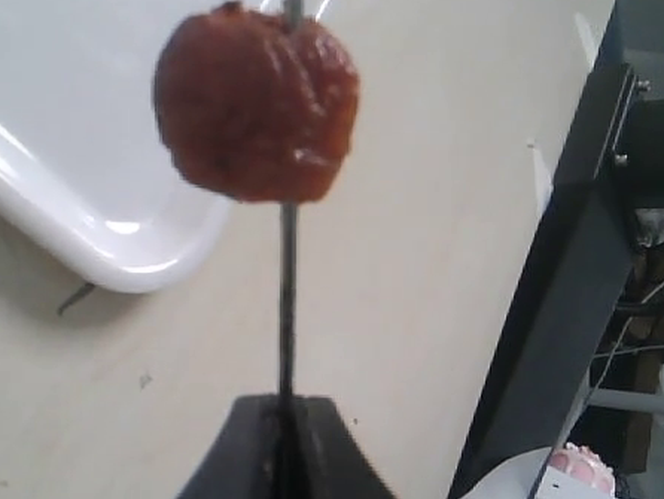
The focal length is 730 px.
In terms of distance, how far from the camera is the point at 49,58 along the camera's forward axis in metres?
0.17

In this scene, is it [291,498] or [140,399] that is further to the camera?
[140,399]

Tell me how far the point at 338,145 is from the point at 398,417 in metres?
0.22

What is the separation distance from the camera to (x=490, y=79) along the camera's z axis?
14.91 inches

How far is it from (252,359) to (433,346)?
12.1 cm

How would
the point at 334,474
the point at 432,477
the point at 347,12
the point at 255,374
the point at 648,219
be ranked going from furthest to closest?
the point at 648,219 → the point at 432,477 → the point at 347,12 → the point at 255,374 → the point at 334,474

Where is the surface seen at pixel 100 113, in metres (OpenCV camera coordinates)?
(-0.059, -0.034, 0.182)

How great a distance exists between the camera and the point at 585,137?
18.25 inches

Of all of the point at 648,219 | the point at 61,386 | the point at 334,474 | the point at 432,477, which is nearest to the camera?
the point at 334,474

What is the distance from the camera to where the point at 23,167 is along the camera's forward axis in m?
0.16

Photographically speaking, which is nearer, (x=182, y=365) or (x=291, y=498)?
(x=291, y=498)

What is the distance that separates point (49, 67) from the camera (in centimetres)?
17.1

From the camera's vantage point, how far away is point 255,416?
105 millimetres

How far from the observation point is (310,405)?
0.359ft

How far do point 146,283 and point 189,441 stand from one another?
53mm

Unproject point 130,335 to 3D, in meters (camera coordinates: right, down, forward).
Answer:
(-0.054, 0.023, 0.193)

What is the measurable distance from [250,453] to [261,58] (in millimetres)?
51

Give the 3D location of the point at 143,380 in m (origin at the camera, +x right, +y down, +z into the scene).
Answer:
(-0.051, 0.036, 0.196)

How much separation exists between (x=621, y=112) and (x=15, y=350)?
408mm

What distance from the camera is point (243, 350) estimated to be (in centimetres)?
22.9

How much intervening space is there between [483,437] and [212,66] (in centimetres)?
45.5

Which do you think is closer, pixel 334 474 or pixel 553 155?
pixel 334 474

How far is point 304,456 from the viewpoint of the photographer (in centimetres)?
9.5
